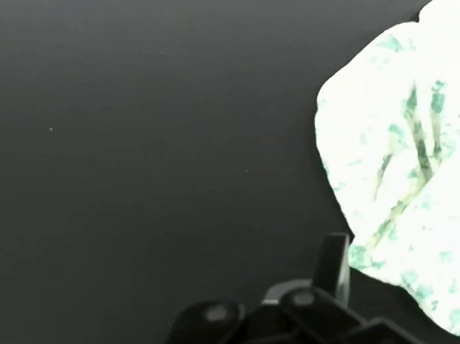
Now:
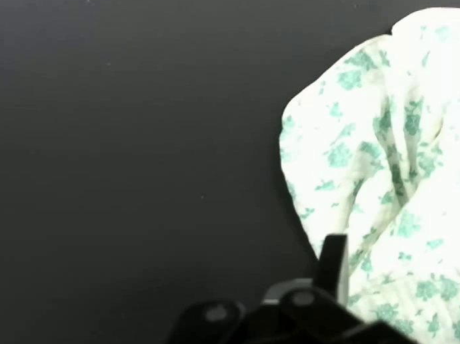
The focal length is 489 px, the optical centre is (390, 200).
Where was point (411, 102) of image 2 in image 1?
[437, 81]
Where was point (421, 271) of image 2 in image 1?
[441, 241]
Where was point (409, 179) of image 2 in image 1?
[434, 155]
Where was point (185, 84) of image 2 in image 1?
[229, 68]
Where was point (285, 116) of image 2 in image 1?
[320, 98]
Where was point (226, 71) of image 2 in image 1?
[265, 55]
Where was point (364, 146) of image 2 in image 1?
[391, 127]
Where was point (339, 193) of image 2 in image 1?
[369, 169]
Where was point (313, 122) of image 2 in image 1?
[345, 103]
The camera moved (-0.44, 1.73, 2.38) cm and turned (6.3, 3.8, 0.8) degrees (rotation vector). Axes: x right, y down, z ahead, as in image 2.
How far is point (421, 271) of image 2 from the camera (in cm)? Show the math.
Match in image 1: (441, 241)
Lens distortion: small
Corrected for the turn = (441, 241) rotated by (-6.3, -3.8, -0.8) degrees = (410, 295)
Disparity in y = 295 - 271 = 24 px
Pixels from centre = 295 - 200 = 95 px
Depth = (focal length * move down - pixels from centre * move ahead) / disparity = (489 * 1.73 - 95 * 2.38) / 24 = (845.97 - 226.1) / 24 = 619.87 / 24 = 25.8 cm
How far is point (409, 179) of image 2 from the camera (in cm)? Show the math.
Match in image 1: (434, 155)
Lens distortion: small
Corrected for the turn = (434, 155) rotated by (-6.3, -3.8, -0.8) degrees = (401, 209)
Disparity in y = 209 - 179 = 30 px
Pixels from centre = 209 - 200 = 9 px
Depth = (focal length * move down - pixels from centre * move ahead) / disparity = (489 * 1.73 - 9 * 2.38) / 30 = (845.97 - 21.42) / 30 = 824.55 / 30 = 27.5 cm
